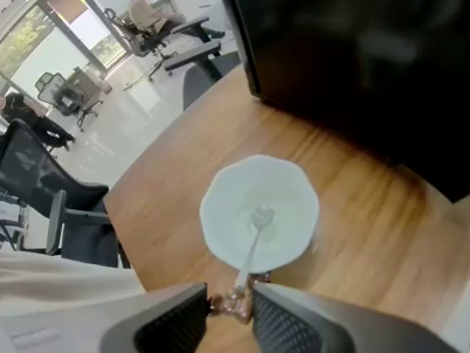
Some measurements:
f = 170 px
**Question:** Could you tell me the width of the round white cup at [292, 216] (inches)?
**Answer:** roughly 4.1 in

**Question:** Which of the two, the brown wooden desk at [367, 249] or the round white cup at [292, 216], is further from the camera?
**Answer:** The brown wooden desk is the more distant one.

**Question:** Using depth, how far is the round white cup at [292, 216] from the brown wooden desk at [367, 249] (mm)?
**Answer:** Around 122 mm.

